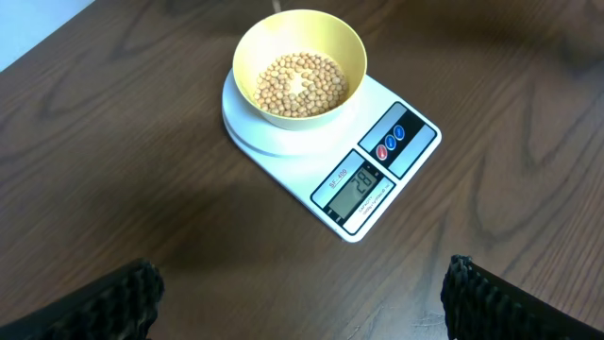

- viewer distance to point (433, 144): 31.0 cm.
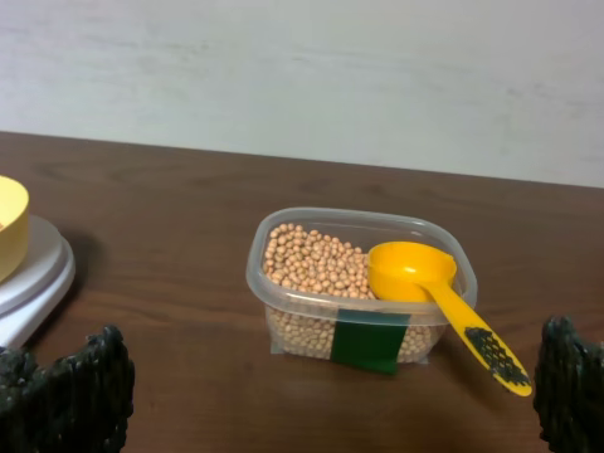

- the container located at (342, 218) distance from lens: 34.5 cm.
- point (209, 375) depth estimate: 28.7 cm.
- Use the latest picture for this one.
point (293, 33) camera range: 53.3 cm.
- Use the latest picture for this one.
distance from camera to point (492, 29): 52.4 cm.
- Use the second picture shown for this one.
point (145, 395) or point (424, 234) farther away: Point (424, 234).
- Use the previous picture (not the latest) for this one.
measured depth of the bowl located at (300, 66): 31.0 cm.
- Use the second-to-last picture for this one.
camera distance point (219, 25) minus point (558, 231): 11.0 cm.
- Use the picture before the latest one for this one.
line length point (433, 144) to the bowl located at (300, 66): 15.6 cm.
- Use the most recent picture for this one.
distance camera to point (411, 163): 62.0 cm.
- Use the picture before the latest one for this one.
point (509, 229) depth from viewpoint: 29.2 cm.
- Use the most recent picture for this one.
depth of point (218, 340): 31.3 cm.
